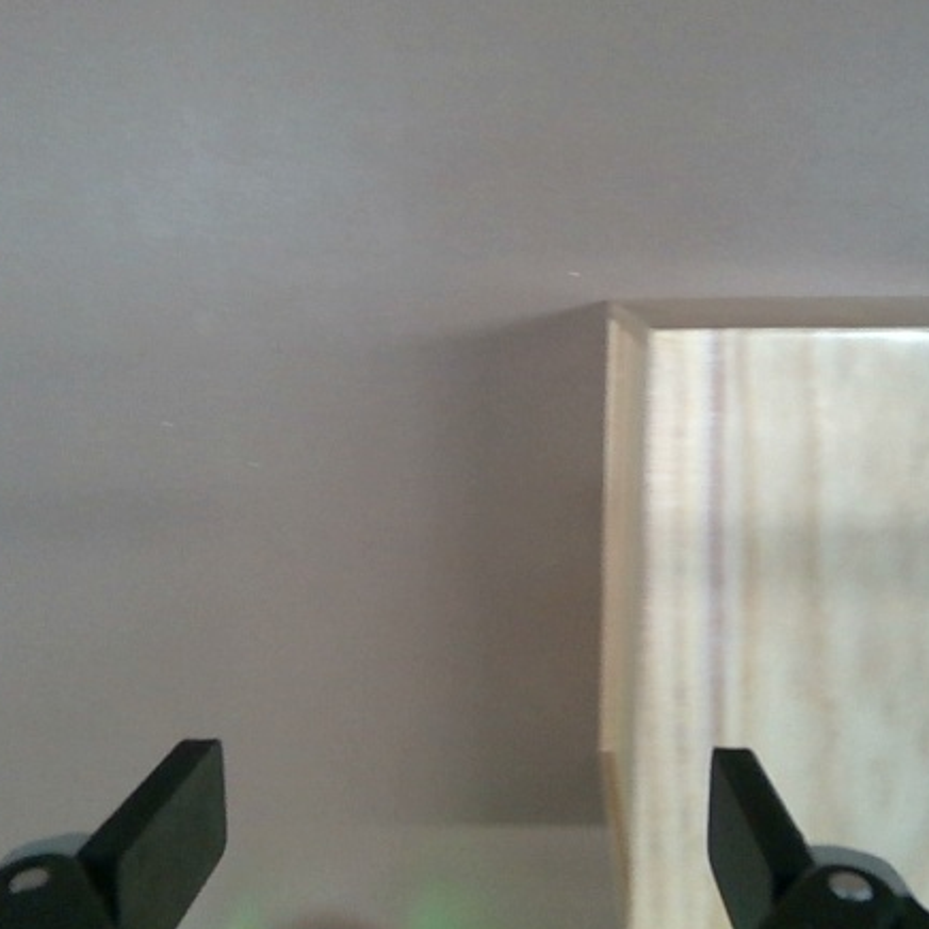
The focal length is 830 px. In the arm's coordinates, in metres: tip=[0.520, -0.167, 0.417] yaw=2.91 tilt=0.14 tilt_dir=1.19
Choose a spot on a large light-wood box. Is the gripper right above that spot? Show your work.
Large light-wood box: pixel (900, 527)
Going straight down, the gripper lands at: (517, 434)
Offset right in the picture ≈ 0.176 m
Offset up in the picture ≈ -0.008 m
Picture right, in the arm's axes = (cos(yaw), sin(yaw)) = (cos(2.91), sin(2.91)) = (-0.973, 0.230)
Picture up, in the arm's axes = (-sin(yaw), cos(yaw)) = (-0.230, -0.973)
Move = offset right * picture right + offset up * picture up = 0.176 * (-0.973, 0.230) + (-0.008) * (-0.230, -0.973) = (-0.169, 0.048) m
Goal = tip + move = (0.520, -0.167) + (-0.169, 0.048) = (0.351, -0.119) m
Length of the move = sqrt((-0.169)^2 + 0.048^2) = 0.176 m
Lined up (within 0.02 m)? 0.176 >= 0.02, so no
